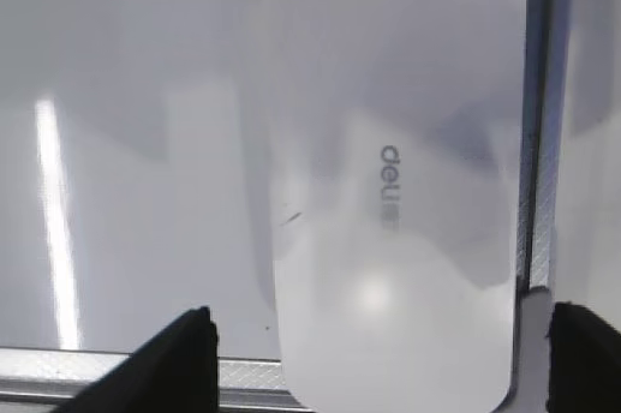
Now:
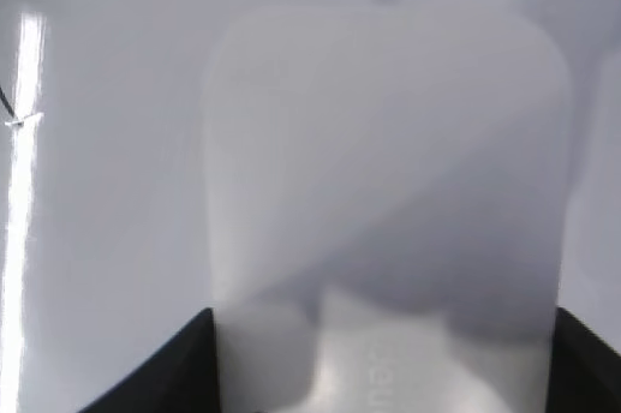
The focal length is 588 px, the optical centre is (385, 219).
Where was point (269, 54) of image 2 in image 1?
out of view
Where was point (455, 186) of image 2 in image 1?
out of view
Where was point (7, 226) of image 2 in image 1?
out of view
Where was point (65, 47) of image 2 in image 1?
out of view
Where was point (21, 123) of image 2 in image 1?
out of view
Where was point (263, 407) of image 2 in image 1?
moved
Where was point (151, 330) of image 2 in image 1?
out of view
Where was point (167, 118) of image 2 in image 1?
out of view
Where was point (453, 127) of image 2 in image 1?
out of view
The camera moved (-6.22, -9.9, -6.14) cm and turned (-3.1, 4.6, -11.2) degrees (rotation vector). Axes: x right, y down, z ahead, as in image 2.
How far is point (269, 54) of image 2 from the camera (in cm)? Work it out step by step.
In image 1: out of view, so can't triangulate
Depth ≈ 9.3 cm
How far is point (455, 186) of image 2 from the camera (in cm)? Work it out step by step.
In image 1: out of view, so can't triangulate
Depth ≈ 9.8 cm
